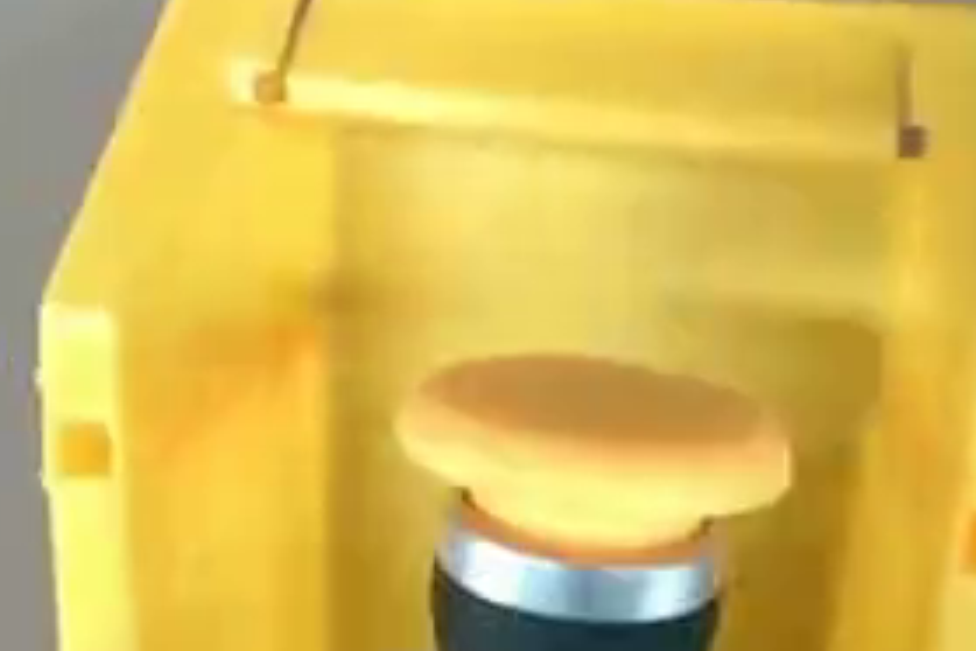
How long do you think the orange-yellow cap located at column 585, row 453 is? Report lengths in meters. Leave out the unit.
0.036

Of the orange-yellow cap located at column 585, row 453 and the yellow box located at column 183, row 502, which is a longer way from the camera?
yellow box

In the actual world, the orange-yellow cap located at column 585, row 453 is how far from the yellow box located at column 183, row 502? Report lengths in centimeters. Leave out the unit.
7.3

